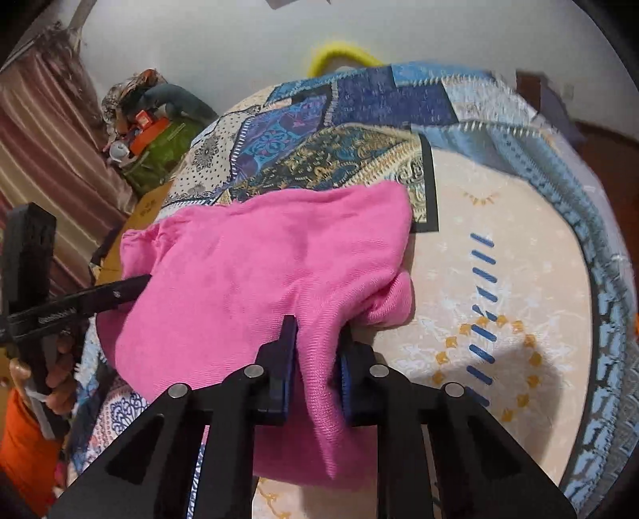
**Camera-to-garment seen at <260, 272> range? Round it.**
14 cm.

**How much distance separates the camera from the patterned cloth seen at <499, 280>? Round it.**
10 cm.

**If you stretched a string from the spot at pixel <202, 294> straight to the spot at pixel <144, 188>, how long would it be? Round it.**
179 cm.

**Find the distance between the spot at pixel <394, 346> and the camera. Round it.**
11 cm.

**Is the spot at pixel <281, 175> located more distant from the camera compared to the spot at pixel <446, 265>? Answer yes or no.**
Yes.

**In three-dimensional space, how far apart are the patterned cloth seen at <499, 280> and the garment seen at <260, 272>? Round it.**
13 cm.

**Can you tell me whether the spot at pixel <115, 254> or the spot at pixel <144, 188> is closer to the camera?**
The spot at pixel <115, 254>.

